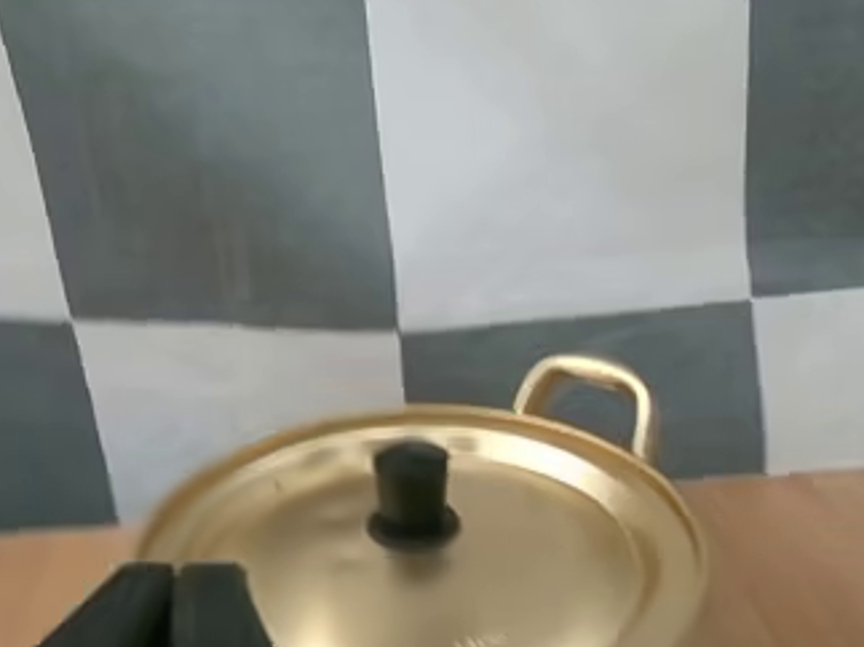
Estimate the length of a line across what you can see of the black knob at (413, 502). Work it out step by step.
Actual span: about 3.2 cm
Edges: (413, 439), (413, 546)
Apparent span = 546 - 439 = 107 px
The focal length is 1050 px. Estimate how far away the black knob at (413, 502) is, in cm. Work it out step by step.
Depth = focal length * actual span / apparent span = 1050 * 3.2 / 107 = 31.4 cm
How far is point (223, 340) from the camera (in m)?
0.481
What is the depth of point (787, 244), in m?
0.454
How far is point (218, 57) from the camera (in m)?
0.448
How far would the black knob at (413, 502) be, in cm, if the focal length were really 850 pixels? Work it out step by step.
Depth = focal length * actual span / apparent span = 850 * 3.2 / 107 = 25.4 cm
